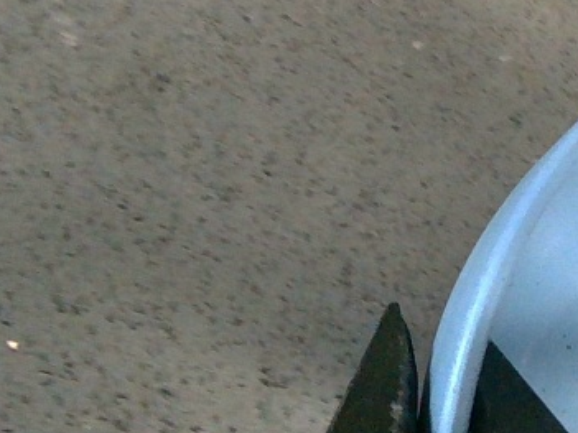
Operator: Estimate the camera's range to the spot at (269, 336).
A. 9 cm
B. 20 cm
C. 4 cm
Robot: B.
Operator: Give me the range from the camera to the spot at (481, 351).
A. 12 cm
B. 8 cm
Robot: B.
Operator: distance camera the spot at (43, 10)
A. 22 cm
B. 42 cm
C. 6 cm
D. 12 cm
Robot: A.
Operator: camera distance: the spot at (573, 50) less than the spot at (409, 307)?
A. Yes
B. No
Robot: B.
Operator: Give me the depth of the spot at (140, 144).
A. 15 cm
B. 21 cm
C. 30 cm
Robot: B.
Operator: how far between the spot at (298, 65) and the spot at (409, 307)
A. 9 cm
B. 4 cm
Robot: A.
Operator: Is the camera more than 40 cm away from the spot at (298, 65)?
A. Yes
B. No
Robot: B.
